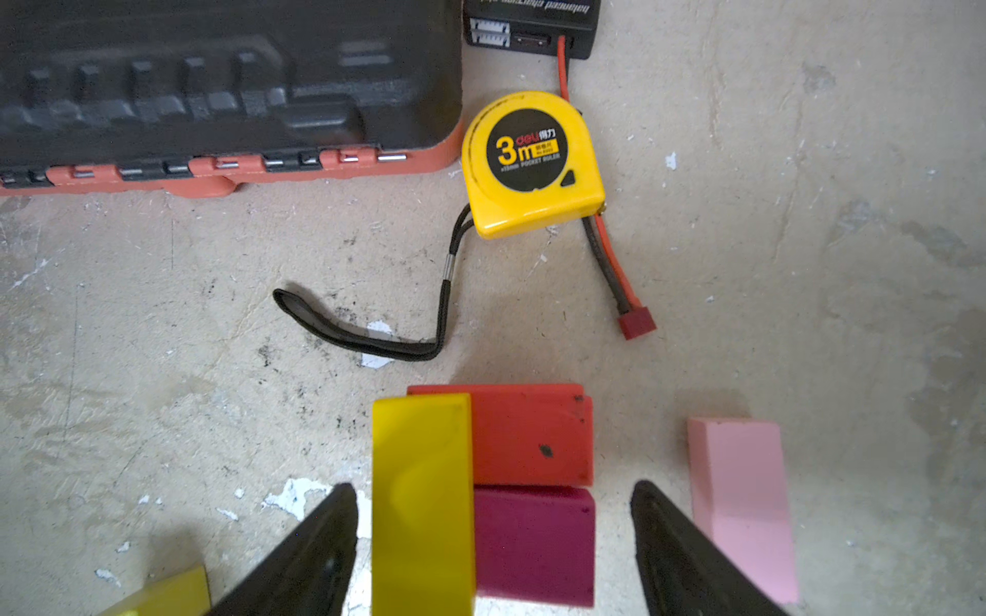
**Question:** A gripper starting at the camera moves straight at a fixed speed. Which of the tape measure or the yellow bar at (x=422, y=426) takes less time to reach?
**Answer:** The yellow bar.

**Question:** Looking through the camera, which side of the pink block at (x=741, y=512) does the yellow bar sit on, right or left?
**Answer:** Left.

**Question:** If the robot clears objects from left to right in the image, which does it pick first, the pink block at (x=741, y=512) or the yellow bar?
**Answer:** The yellow bar.

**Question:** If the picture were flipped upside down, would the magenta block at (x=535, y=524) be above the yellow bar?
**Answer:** Yes.

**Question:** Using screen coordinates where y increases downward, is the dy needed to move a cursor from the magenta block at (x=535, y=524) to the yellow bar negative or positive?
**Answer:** Negative.

